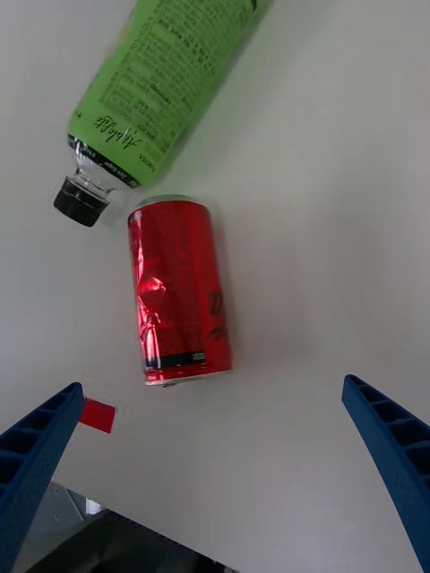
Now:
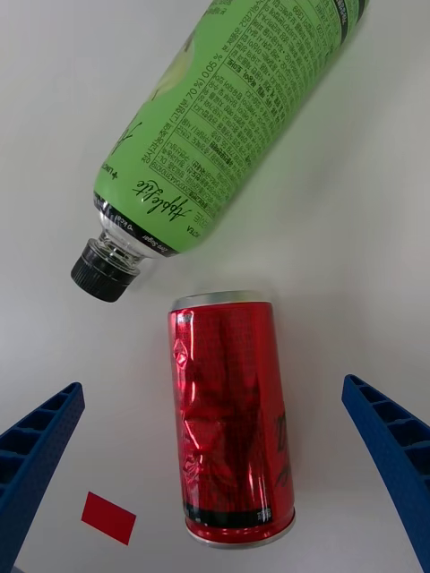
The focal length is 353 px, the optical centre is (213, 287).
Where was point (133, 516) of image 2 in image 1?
[114, 408]
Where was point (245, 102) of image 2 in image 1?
[175, 51]
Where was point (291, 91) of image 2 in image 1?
[213, 44]
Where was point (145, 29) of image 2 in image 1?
[113, 19]
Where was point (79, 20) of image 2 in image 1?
[61, 18]
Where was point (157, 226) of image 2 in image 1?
[114, 152]
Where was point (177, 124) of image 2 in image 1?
[123, 71]
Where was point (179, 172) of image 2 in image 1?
[128, 108]
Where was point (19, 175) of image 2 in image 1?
[17, 149]
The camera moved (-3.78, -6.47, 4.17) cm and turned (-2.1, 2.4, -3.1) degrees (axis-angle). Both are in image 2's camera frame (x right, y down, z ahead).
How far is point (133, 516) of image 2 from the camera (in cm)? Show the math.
In image 1: (114, 408)
Lens distortion: small
Corrected for the turn = (114, 408) rotated by (2.1, -2.4, 3.1) degrees = (93, 389)
Parallax in y = 389 - 516 = -127 px
Pixels from centre = 389 - 287 = 102 px
Depth = (focal length * move down - pixels from centre * move ahead) / parallax = (353 * (-6.47) - 102 * 4.17) / (-127) = (-2283.91 - 425.34) / (-127) = -2709.25 / (-127) = 21.3 cm
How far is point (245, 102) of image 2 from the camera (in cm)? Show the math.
In image 1: (175, 51)
Lens distortion: small
Corrected for the turn = (175, 51) rotated by (2.1, -2.4, 3.1) degrees = (172, 28)
Parallax in y = 28 - 102 = -74 px
Pixels from centre = 28 - 287 = -259 px
Depth = (focal length * move down - pixels from centre * move ahead) / parallax = (353 * (-6.47) - (-259) * 4.17) / (-74) = (-2283.91 - (-1080.03)) / (-74) = -1203.88 / (-74) = 16.3 cm
